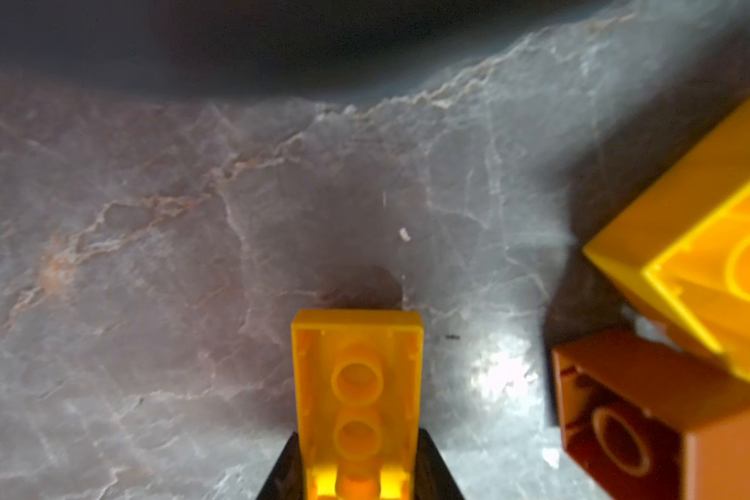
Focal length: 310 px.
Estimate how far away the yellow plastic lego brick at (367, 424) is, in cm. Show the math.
Actual size ≈ 3.1 cm
Endpoints: (298, 422), (418, 427)
Apparent size = sqrt((418 - 298)^2 + (427 - 422)^2) = 120 px
Distance = focal length * actual size / apparent size = 310 * 3.1 / 120 = 8.0 cm
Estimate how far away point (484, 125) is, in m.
0.07
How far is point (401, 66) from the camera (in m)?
0.07
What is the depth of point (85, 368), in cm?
10.5
